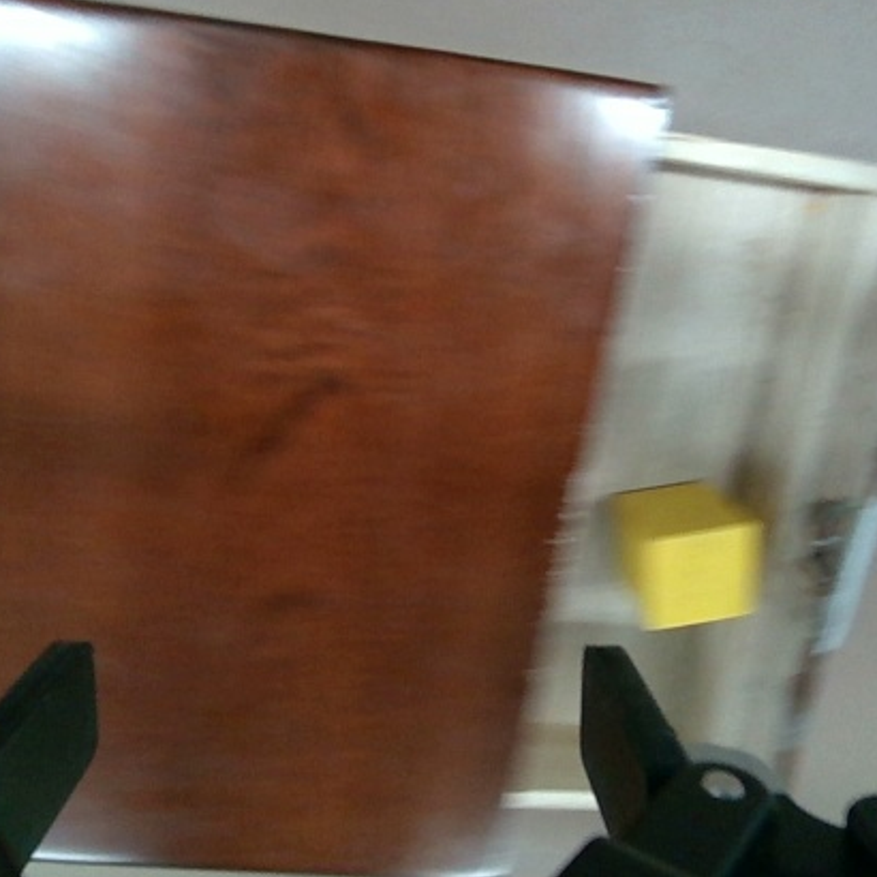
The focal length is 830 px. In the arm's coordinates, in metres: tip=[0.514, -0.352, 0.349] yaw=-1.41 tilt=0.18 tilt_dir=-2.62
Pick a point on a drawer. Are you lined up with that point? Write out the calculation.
Drawer: pixel (747, 345)
Spot straight below the gripper: (334, 445)
Gap right in the picture ≈ 0.262 m
Gap up in the picture ≈ -0.019 m (measured parallel to the ground, though from here the point appears above the landing spot)
Picture right, in the arm's axes = (cos(yaw), sin(yaw)) = (cos(-1.41), sin(-1.41)) = (0.160, -0.987)
Picture up, in the arm's axes = (-sin(yaw), cos(yaw)) = (0.987, 0.160)
Move = gap right · picture right + gap up · picture up = 0.262 · (0.160, -0.987) + (-0.019) · (0.987, 0.160) = (0.023, -0.262) m
New position = tip + move = (0.514, -0.352) + (0.023, -0.262) = (0.537, -0.614) m
Distance to move = √(0.023² + (-0.262)²) = 0.263 m
Lined up (within 0.02 m)? 0.263 ≥ 0.02, so no
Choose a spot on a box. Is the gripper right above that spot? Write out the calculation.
Box: pixel (236, 409)
Spot straight below the gripper: (334, 445)
Gap right in the picture ≈ -0.034 m
Gap up in the picture ≈ 0.016 m
Picture right, in the arm's axes = (cos(yaw), sin(yaw)) = (cos(-1.41), sin(-1.41)) = (0.160, -0.987)
Picture up, in the arm's axes = (-sin(yaw), cos(yaw)) = (0.987, 0.160)
Move = gap right · picture right + gap up · picture up = -0.034 · (0.160, -0.987) + 0.016 · (0.987, 0.160) = (0.010, 0.036) m
New position = tip + move = (0.514, -0.352) + (0.010, 0.036) = (0.524, -0.316) m
Distance to move = √(0.010² + 0.036²) = 0.037 m
Lined up (within 0.02 m)? 0.037 ≥ 0.02, so no
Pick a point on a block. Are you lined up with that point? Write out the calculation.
Block: pixel (687, 552)
Spot straight below the gripper: (334, 445)
Gap right in the picture ≈ 0.169 m
Gap up in the picture ≈ -0.088 m
Picture right, in the arm's axes = (cos(yaw), sin(yaw)) = (cos(-1.41), sin(-1.41)) = (0.160, -0.987)
Picture up, in the arm's axes = (-sin(yaw), cos(yaw)) = (0.987, 0.160)
Move = gap right · picture right + gap up · picture up = 0.169 · (0.160, -0.987) + (-0.088) · (0.987, 0.160) = (-0.060, -0.181) m
New position = tip + move = (0.514, -0.352) + (-0.060, -0.181) = (0.454, -0.533) m
Distance to move = √((-0.060)² + (-0.181)²) = 0.191 m
Lined up (within 0.02 m)? 0.191 ≥ 0.02, so no
